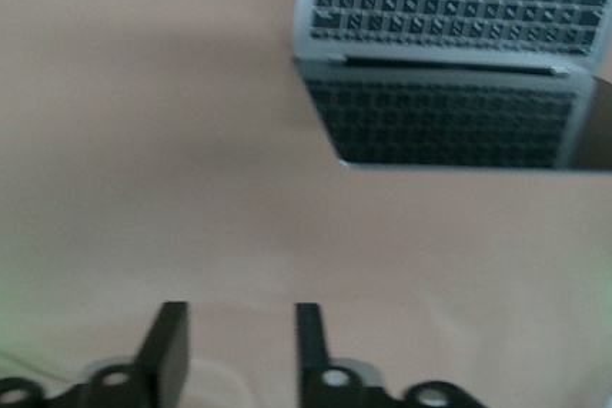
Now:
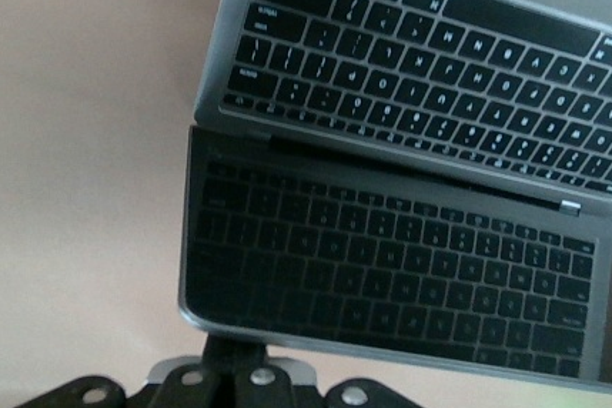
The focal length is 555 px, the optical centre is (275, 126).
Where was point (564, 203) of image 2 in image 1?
[552, 68]
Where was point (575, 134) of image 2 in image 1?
[547, 14]
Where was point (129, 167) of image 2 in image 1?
[253, 98]
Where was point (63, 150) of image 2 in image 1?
[209, 94]
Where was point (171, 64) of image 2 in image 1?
[273, 18]
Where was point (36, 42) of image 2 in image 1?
[188, 19]
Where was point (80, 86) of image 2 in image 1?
[217, 44]
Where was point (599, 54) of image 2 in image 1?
out of view
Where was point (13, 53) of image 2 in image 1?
[174, 30]
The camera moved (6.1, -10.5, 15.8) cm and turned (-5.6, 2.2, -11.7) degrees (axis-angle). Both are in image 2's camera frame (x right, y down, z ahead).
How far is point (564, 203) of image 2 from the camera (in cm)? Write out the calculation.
In image 1: (552, 68)
Lens distortion: small
Corrected for the turn = (552, 68) rotated by (5.6, -2.2, 11.7) degrees = (540, 70)
Disparity in y = 70 - 203 = -133 px
Pixels from centre = 70 - 126 = -56 px
Depth = (focal length × move down - pixels from centre × move ahead) / disparity = (555 × (-10.5) - (-56) × 15.8) / (-133) = (-5827.5 - (-884.8)) / (-133) = -4942.7 / (-133) = 37.2 cm
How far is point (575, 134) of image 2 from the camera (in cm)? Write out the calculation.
In image 1: (547, 14)
Lens distortion: small
Corrected for the turn = (547, 14) rotated by (5.6, -2.2, 11.7) degrees = (549, 15)
Disparity in y = 15 - 134 = -119 px
Pixels from centre = 15 - 126 = -111 px
Depth = (focal length × move down - pixels from centre × move ahead) / disparity = (555 × (-10.5) - (-111) × 15.8) / (-119) = (-5827.5 - (-1753.8)) / (-119) = -4073.7 / (-119) = 34.2 cm
